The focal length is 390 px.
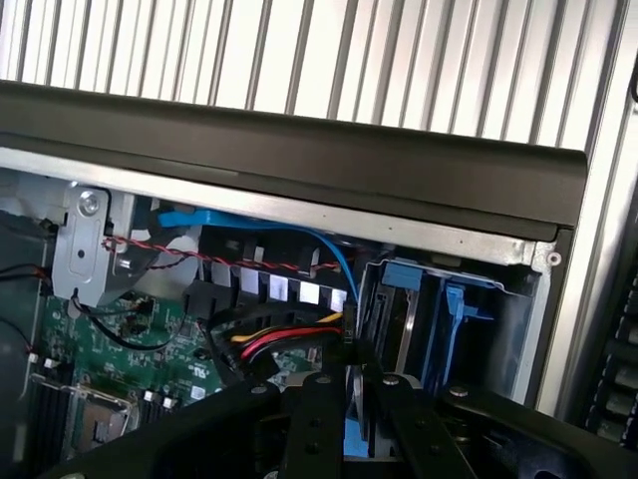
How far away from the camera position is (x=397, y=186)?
0.158 m

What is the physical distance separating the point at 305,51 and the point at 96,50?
22.9 centimetres

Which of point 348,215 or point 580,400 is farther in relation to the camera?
point 580,400

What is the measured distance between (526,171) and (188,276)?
0.303m

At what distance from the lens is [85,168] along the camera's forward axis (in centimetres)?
20.1

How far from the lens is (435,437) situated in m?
0.075

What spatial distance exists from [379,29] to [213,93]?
6.42 inches

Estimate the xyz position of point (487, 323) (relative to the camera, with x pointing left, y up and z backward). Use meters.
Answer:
(-0.088, -0.041, -0.202)

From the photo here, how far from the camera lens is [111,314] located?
0.347 m

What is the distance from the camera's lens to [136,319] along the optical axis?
1.221 feet

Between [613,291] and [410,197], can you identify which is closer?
[410,197]

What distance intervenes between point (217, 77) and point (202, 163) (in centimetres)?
23.2

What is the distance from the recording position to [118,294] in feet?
0.983

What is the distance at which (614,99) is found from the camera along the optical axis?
291 mm

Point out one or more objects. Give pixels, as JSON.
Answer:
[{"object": "disk", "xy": [358, 424]}, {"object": "blue cable", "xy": [332, 247]}]

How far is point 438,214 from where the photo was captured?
0.156 metres

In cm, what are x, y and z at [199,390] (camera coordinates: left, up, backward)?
(10.9, -13.5, -35.8)

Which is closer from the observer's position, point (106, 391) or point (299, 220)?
point (299, 220)
